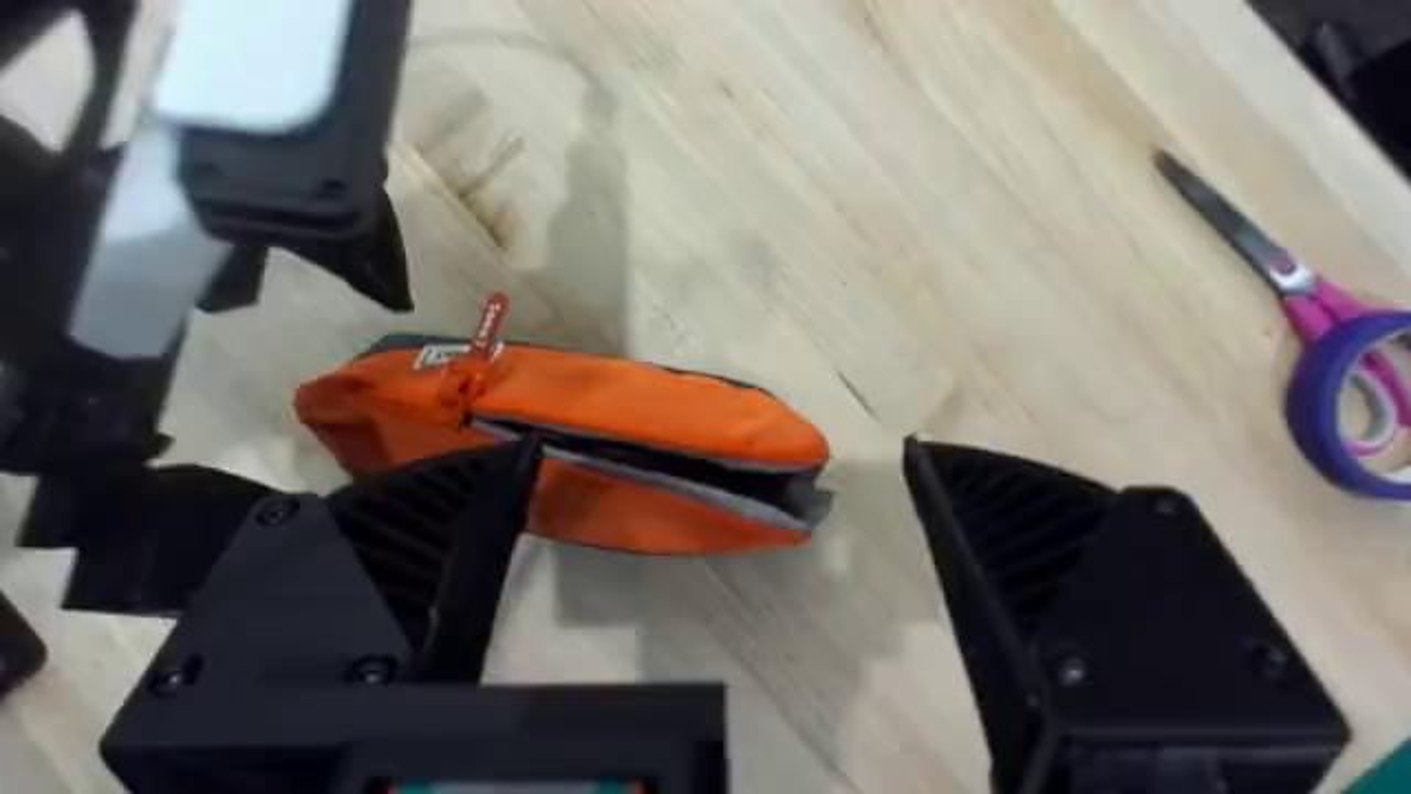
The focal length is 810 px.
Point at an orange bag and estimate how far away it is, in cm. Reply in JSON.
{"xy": [684, 459], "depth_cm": 32.4}
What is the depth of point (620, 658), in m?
0.402
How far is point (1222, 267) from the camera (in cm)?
43.9
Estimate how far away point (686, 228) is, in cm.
42.4
